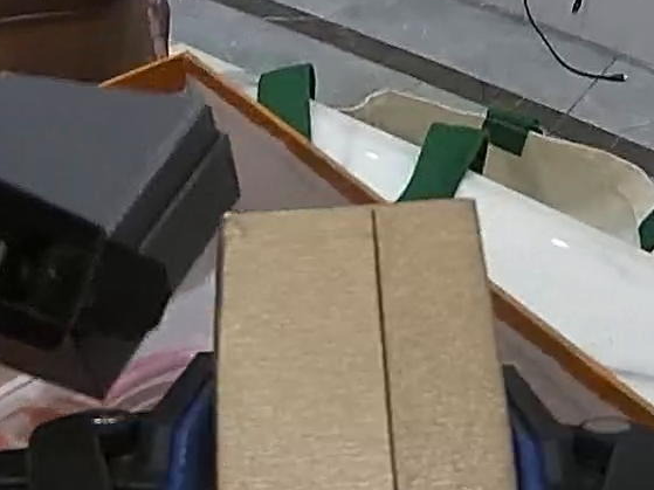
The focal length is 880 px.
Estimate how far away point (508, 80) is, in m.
1.251
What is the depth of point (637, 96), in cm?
122.5
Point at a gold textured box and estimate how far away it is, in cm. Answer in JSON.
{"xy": [363, 422], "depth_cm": 11.1}
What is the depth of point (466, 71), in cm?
126.5
